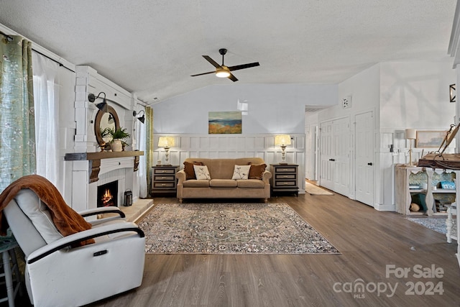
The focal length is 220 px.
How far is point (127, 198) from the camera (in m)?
4.414
